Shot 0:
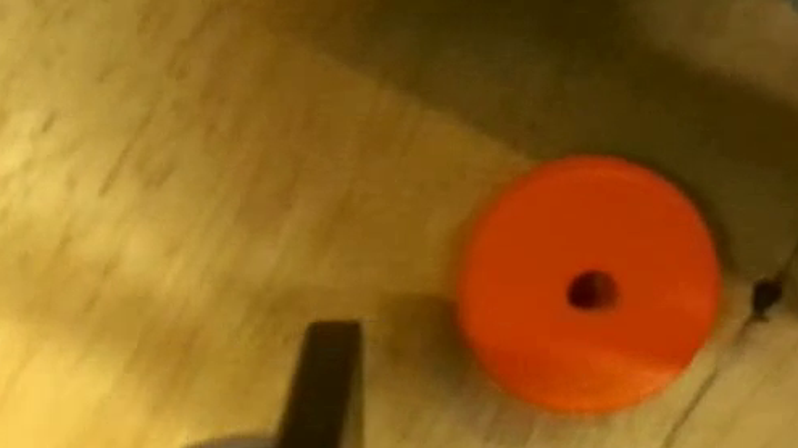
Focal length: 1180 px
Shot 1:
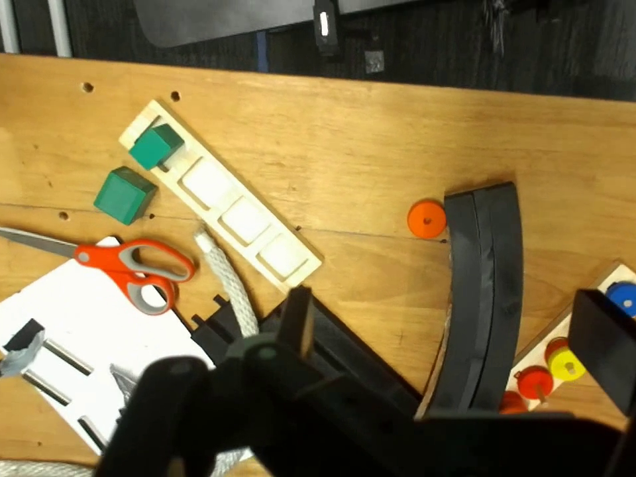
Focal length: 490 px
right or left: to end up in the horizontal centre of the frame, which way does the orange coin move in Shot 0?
Left

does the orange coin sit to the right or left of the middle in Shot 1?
Right

